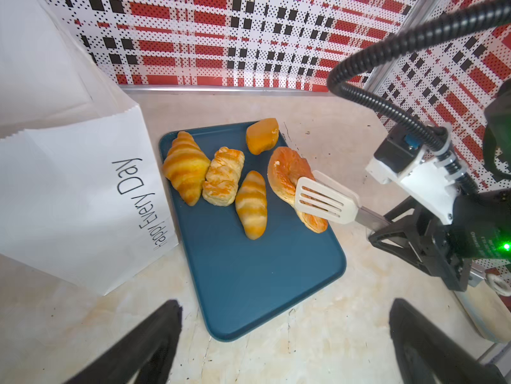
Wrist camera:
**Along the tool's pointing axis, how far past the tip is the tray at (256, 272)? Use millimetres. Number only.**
211

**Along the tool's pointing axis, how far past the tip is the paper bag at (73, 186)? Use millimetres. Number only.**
81

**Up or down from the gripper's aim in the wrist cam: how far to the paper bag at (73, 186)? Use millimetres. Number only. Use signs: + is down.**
-20

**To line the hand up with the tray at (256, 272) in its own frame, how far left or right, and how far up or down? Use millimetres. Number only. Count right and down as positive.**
(-47, 197)

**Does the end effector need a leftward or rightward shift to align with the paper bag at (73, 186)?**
left

